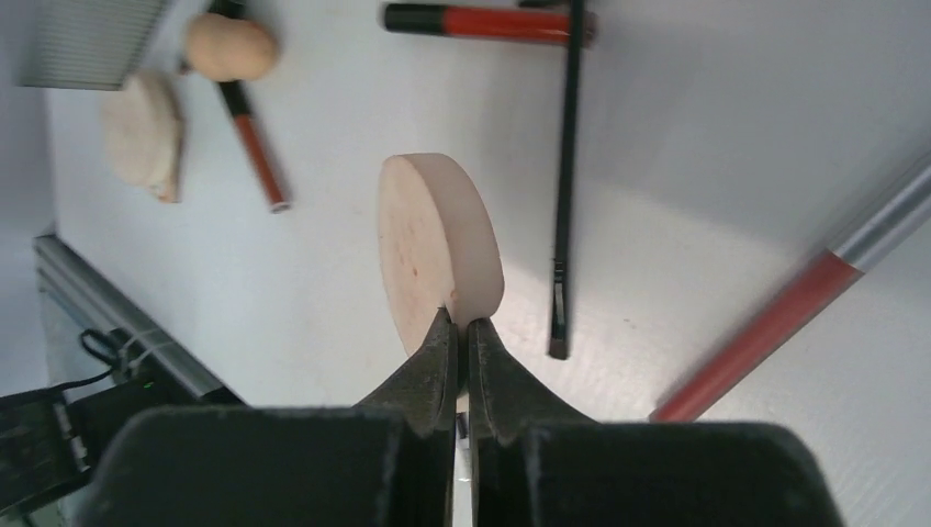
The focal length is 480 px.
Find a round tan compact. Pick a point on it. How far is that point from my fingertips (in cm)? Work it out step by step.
Where the fingertips would meet: at (464, 317), depth ≈ 14.9 cm
Round tan compact: at (434, 243), depth ≈ 12.9 cm
Ahead = object depth - fingertip depth = 12.9 - 14.9 = -2.0 cm
Right of the fingertips ≈ -0.8 cm
Down from the fingertips ≈ -2.2 cm
Distance = √(ahead² + right² + down²) = √((-2.0)² + (-0.8)² + (-2.2)²) = 3.1 cm
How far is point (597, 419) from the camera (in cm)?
21.6
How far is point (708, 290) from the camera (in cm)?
18.0
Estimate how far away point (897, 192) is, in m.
0.145
